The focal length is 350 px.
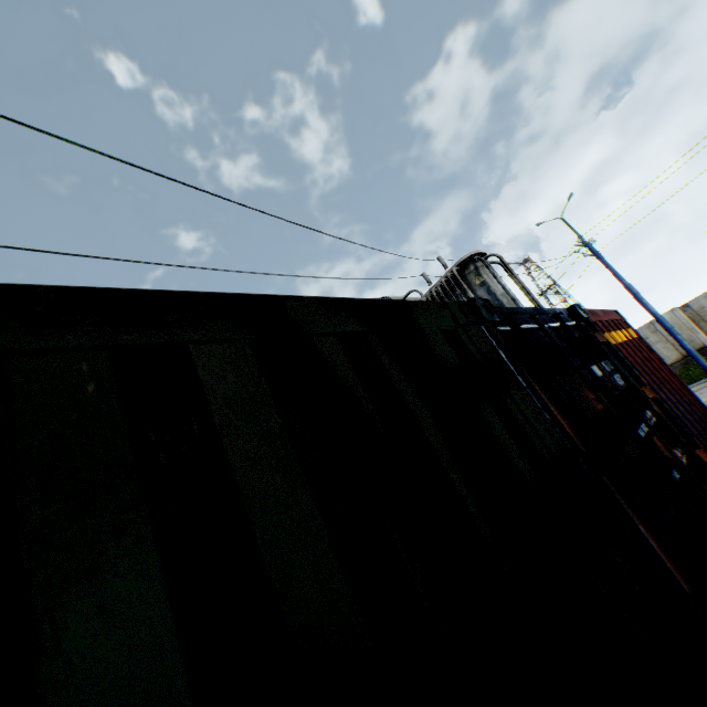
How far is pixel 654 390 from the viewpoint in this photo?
404 centimetres

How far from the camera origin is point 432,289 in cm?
992

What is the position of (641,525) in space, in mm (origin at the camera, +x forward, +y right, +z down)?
(1758, 1431, 854)

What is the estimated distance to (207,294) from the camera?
43.6 inches

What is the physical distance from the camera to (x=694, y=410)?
469 centimetres

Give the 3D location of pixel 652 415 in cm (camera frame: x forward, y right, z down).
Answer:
(331, 280, 59)

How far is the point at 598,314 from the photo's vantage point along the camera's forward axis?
15.8ft

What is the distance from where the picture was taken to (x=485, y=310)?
2250mm

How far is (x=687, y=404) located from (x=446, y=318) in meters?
4.78

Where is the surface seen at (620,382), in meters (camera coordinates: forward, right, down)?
(3.36, 2.54, 0.28)

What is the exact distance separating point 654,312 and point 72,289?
20.5 m

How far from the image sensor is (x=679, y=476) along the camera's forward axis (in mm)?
2730

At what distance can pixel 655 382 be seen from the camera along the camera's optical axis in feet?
14.2

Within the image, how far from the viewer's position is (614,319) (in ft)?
17.5
